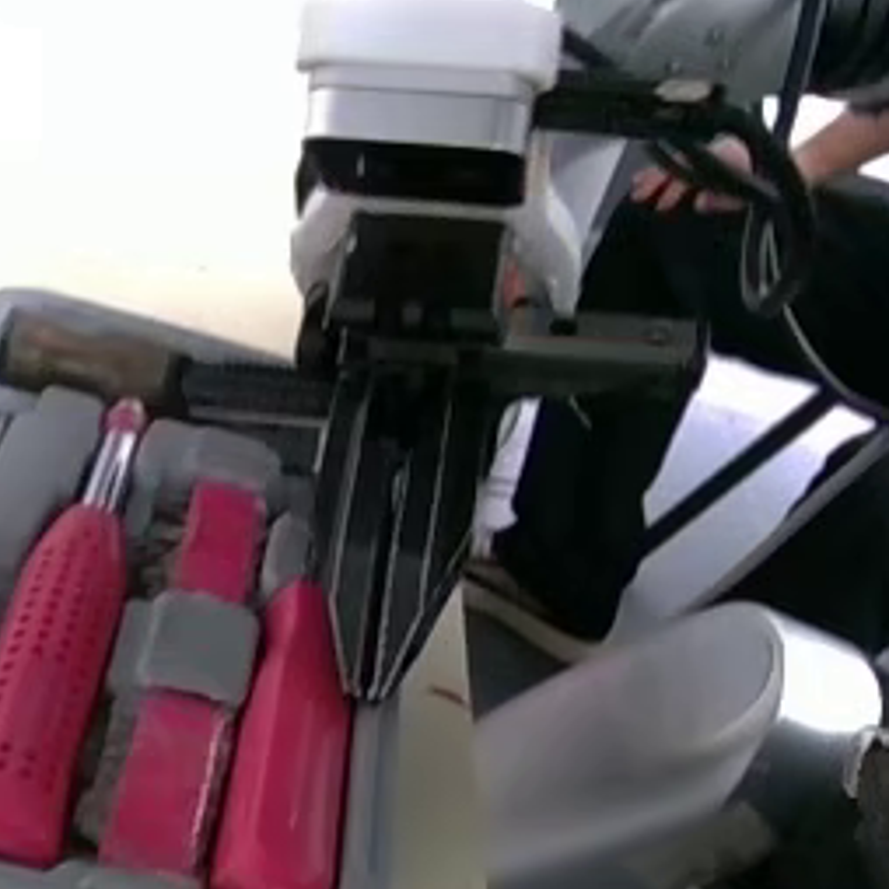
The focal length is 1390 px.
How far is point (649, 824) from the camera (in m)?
0.44
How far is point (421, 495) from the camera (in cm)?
28.4
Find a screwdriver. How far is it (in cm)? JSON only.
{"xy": [5, 803], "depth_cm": 22.7}
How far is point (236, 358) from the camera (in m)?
0.36
